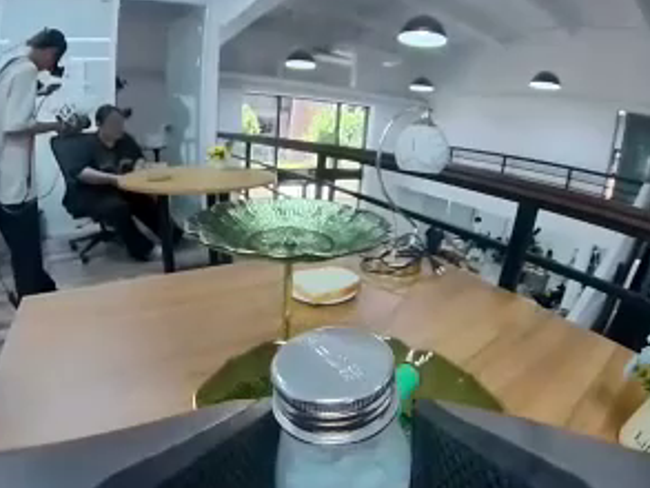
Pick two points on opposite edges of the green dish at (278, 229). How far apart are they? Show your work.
Actual size ≈ 16.2 cm
Edge pixels: (189, 229), (389, 229)
Size in the image = 389 - 189 = 200 px
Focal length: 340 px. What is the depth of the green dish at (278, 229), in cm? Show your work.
Depth = focal length * actual size / size in the image = 340 * 16.2 / 200 = 27.5 cm
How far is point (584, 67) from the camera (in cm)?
424.7
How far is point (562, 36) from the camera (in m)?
4.32
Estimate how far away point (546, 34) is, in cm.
448.1
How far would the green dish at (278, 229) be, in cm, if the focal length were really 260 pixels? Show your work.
Depth = focal length * actual size / size in the image = 260 * 16.2 / 200 = 21.1 cm
